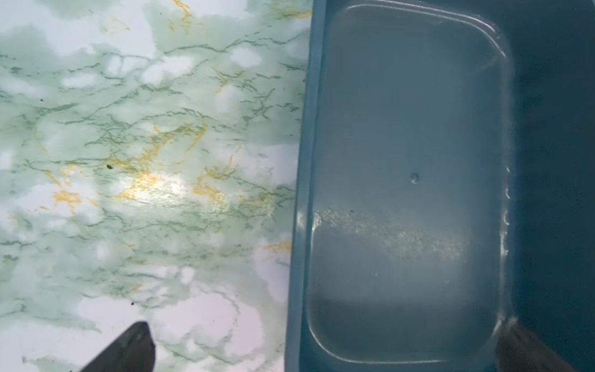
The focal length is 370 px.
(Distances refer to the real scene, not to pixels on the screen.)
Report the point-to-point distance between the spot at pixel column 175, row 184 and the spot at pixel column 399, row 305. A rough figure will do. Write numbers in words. fifteen centimetres
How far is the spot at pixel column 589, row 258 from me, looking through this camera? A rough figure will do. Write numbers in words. nineteen centimetres
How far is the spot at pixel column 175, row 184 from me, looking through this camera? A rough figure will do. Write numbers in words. twenty-two centimetres
